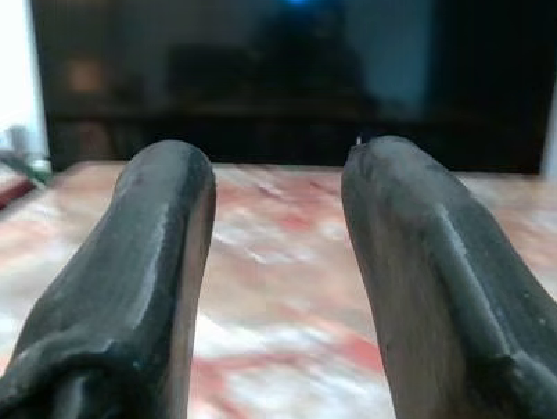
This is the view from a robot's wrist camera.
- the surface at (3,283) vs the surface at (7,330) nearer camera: surface at (7,330)
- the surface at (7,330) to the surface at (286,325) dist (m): 0.20
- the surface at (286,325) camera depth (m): 0.40
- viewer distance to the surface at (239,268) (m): 0.49
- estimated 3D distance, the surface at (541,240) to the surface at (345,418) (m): 0.38
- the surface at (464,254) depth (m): 0.06
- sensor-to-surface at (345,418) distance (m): 0.30
